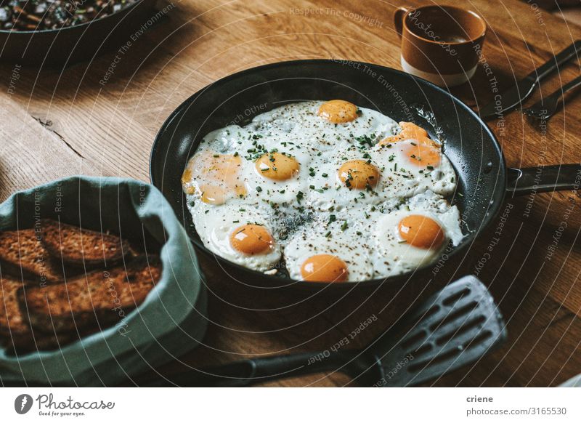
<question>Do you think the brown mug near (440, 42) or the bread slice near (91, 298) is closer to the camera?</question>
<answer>Should be the bread slice.</answer>
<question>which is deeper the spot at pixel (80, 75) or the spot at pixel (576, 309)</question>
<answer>The spot at pixel (80, 75).</answer>
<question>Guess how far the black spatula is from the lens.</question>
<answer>About 588 mm from the camera.</answer>
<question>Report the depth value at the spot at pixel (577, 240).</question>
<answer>681 mm or so.</answer>
